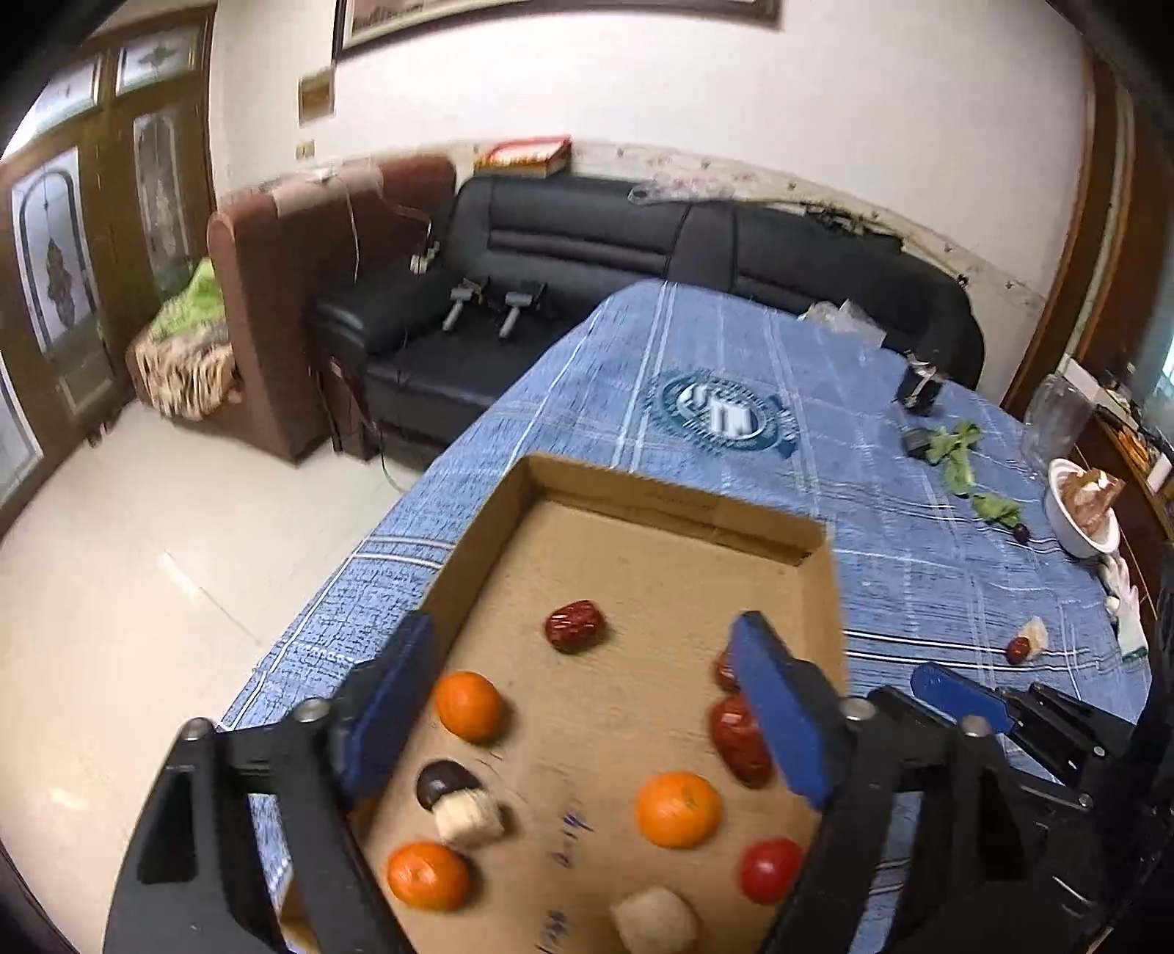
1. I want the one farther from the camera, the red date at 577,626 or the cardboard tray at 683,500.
cardboard tray
